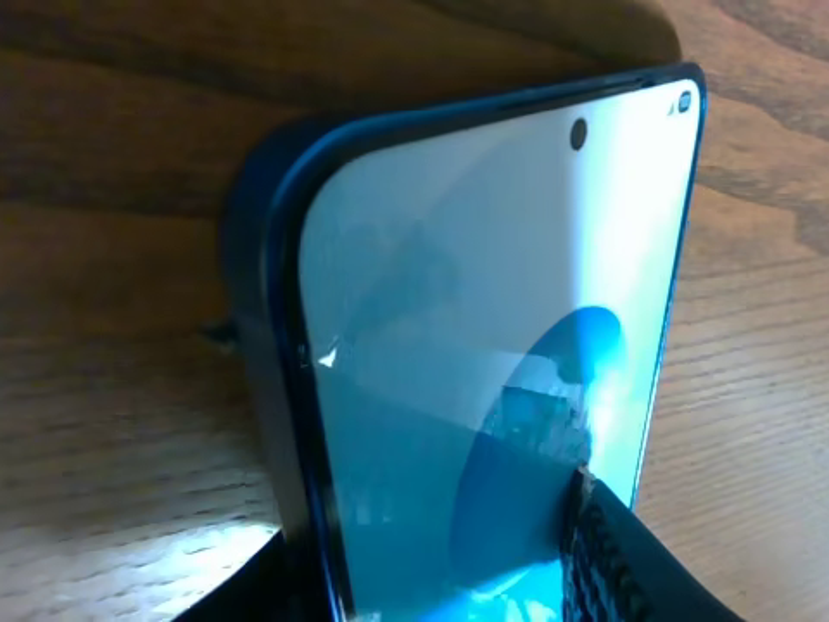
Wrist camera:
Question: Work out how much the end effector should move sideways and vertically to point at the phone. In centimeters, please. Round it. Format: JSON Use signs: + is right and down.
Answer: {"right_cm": 0, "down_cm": -5}

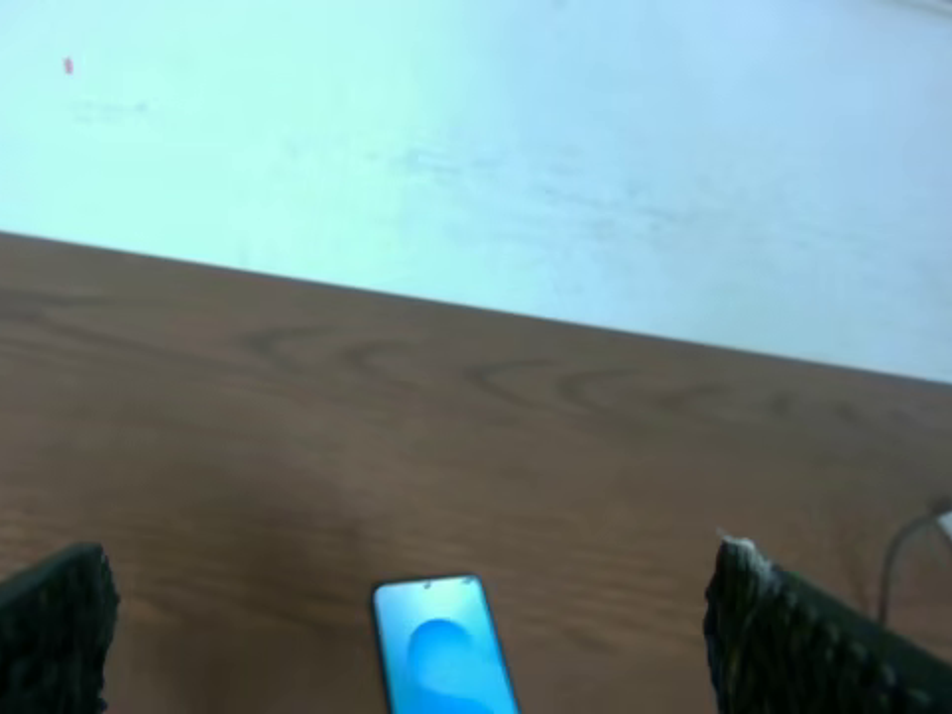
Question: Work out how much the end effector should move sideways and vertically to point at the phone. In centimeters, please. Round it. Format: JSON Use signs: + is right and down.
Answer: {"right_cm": 1, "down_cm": 27}

